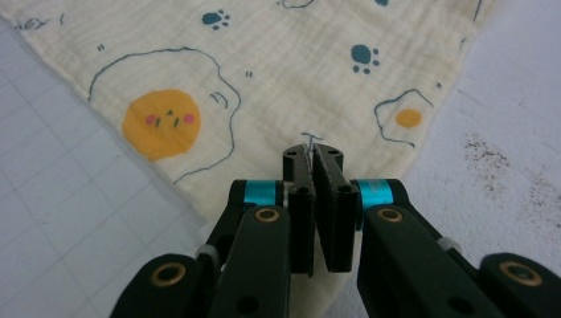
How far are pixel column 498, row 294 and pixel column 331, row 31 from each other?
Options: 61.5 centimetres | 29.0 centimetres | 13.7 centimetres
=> 13.7 centimetres
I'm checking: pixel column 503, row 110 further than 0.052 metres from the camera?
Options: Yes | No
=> Yes
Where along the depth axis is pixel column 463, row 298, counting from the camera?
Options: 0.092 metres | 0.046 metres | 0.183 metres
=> 0.046 metres
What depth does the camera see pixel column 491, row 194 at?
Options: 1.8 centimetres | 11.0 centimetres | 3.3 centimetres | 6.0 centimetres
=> 11.0 centimetres
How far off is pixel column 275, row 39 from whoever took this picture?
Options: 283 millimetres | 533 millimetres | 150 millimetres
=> 150 millimetres
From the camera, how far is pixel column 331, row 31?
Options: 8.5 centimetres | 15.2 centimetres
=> 15.2 centimetres
